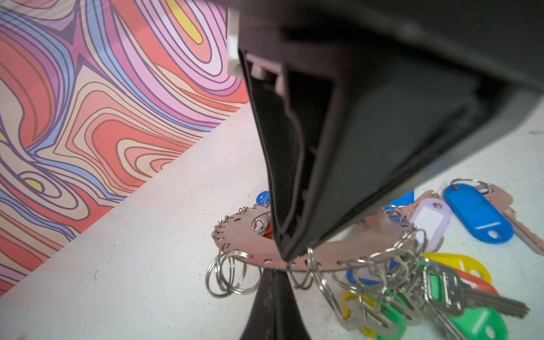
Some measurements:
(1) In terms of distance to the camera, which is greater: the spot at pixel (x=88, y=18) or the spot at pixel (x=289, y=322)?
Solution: The spot at pixel (x=88, y=18) is further.
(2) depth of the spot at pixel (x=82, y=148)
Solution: Approximately 0.445 m.
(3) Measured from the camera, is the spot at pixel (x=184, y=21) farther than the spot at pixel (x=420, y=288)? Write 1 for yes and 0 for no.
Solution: 1
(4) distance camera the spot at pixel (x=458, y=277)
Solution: It's roughly 0.109 m from the lens.
